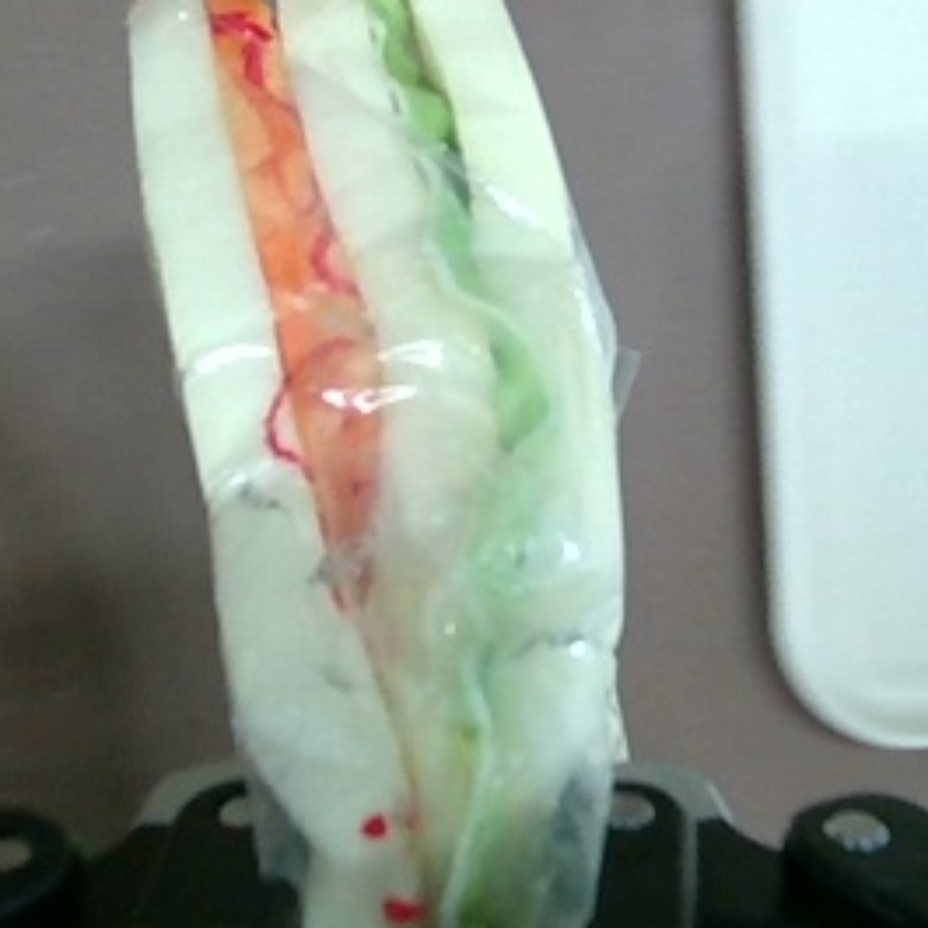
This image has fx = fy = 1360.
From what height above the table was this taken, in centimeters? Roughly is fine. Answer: 34 centimeters
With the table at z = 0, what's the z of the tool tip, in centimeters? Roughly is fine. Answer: 18 centimeters
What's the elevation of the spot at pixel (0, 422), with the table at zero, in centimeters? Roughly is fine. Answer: 0 centimeters
